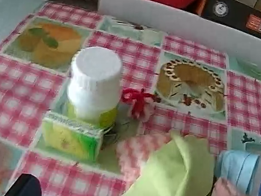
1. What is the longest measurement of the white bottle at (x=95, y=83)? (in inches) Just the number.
3
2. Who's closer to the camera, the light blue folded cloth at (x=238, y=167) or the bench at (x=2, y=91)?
light blue folded cloth
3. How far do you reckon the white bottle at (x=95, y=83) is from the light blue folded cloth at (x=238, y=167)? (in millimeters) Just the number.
169
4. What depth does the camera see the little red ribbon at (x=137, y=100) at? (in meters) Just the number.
0.33
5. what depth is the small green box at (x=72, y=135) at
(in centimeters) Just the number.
26
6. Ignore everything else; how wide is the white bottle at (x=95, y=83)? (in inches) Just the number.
2
